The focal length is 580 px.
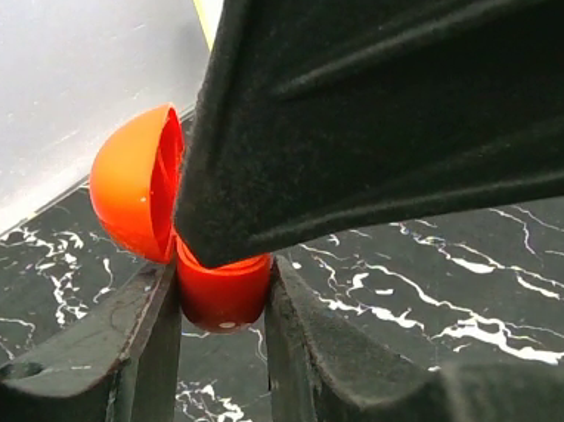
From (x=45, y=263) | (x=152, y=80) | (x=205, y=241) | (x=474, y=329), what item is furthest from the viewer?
(x=152, y=80)

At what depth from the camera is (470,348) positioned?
0.353 metres

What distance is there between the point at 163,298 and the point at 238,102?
1.79 inches

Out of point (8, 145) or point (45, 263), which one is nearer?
point (45, 263)

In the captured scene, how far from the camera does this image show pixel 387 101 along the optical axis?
79mm

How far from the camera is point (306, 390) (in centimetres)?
7.0

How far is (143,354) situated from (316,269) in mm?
342

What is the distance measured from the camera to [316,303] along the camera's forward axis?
11.0 centimetres

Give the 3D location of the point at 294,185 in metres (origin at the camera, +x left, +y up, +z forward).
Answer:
(-0.002, 0.004, 0.088)

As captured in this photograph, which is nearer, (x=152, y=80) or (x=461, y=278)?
(x=461, y=278)

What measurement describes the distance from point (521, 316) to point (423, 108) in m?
0.326

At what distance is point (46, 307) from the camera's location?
1.403 feet

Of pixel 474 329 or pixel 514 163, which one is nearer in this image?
pixel 514 163

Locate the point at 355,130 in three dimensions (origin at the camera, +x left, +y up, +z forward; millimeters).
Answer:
(-10, 11, 82)

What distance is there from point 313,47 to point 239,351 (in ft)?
1.040

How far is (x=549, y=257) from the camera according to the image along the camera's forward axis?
1.329 ft

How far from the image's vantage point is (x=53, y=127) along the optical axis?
22.33 inches

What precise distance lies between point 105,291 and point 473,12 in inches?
16.08

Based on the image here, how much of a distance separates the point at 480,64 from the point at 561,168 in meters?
0.016

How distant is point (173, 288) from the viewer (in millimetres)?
122

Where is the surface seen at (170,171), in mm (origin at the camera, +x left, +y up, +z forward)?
(25, 9, 130)

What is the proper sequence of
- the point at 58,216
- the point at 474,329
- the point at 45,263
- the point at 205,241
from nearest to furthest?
the point at 205,241 < the point at 474,329 < the point at 45,263 < the point at 58,216

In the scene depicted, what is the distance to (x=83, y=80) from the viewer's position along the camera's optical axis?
0.581m
